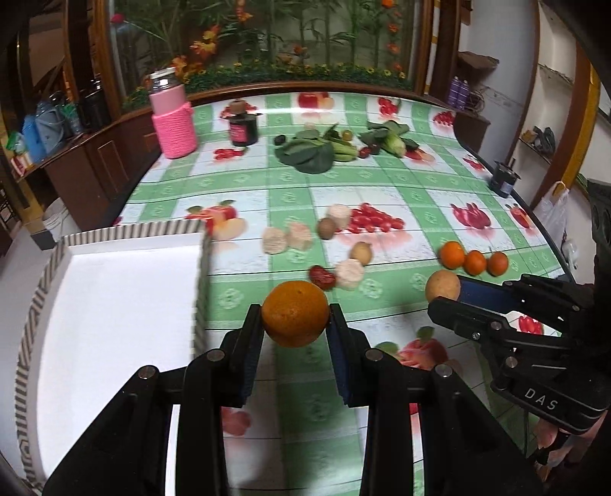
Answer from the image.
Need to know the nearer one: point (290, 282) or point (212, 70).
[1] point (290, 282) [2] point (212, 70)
1
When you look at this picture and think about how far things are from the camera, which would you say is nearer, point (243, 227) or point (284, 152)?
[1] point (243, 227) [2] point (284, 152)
1
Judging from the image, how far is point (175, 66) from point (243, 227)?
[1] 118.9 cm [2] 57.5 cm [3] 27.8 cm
1
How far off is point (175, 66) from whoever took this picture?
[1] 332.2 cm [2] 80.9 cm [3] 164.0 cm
2
